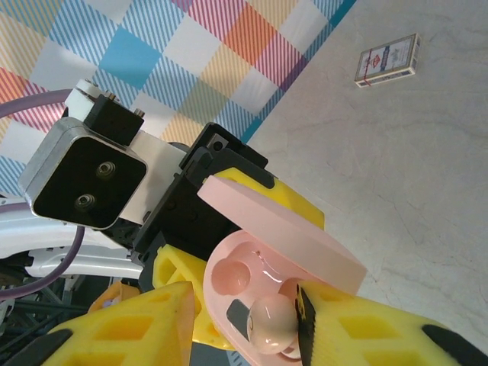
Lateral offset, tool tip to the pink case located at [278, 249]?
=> About 0.3 in right.
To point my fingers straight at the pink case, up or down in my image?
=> It's up.
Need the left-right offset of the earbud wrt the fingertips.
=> 0.3 in right.
